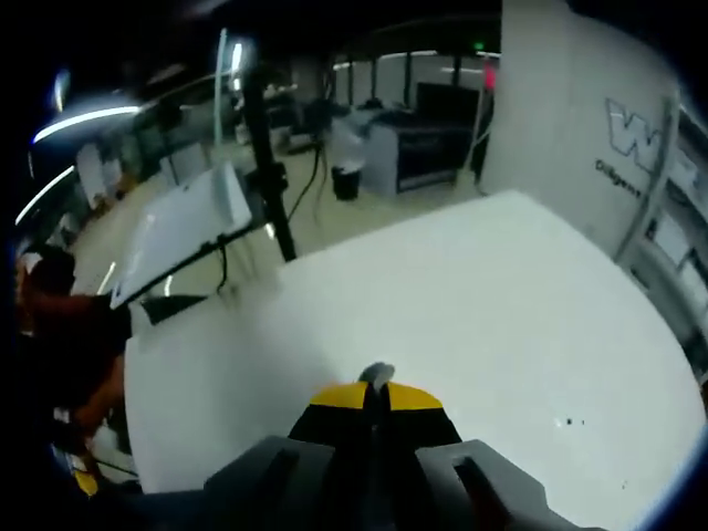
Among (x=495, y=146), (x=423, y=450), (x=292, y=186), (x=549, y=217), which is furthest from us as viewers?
(x=292, y=186)

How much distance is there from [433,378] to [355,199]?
2.103 metres

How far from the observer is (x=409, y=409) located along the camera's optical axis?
8.3 centimetres

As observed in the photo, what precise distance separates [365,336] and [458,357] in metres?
0.125

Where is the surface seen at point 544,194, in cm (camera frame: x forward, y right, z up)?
(164.9, 164.8, 77.2)

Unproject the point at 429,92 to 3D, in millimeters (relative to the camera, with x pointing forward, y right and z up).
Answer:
(2379, 824, 2489)

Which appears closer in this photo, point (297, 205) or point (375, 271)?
point (375, 271)

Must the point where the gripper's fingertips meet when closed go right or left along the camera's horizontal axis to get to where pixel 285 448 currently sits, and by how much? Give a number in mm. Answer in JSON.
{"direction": "left", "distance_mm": 38}

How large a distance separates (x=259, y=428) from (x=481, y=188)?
105.45 inches

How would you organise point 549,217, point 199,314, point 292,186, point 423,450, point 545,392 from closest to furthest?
point 423,450 → point 545,392 → point 199,314 → point 549,217 → point 292,186

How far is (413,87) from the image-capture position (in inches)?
111.19

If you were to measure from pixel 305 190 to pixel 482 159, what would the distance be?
76.01 inches

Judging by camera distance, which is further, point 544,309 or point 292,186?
point 292,186

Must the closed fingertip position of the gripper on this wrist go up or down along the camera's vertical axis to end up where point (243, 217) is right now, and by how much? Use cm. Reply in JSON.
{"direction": "up", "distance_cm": 13.2}

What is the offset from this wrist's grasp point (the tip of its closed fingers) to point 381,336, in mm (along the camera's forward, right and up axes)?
(173, 5, -23)

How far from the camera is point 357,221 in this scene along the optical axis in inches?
75.55

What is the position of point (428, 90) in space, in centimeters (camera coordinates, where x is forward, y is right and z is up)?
(237.7, 81.3, 253.4)

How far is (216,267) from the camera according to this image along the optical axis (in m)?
1.600

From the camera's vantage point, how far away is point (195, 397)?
0.218 meters

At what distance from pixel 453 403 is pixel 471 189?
255.7cm

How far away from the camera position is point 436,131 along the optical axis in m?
1.698

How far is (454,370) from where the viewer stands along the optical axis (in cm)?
26.4

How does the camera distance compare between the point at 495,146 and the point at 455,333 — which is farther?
the point at 495,146

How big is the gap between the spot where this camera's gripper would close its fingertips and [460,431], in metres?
0.170

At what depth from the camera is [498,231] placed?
0.481 metres

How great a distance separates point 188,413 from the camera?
0.200 meters

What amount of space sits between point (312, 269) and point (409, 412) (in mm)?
334
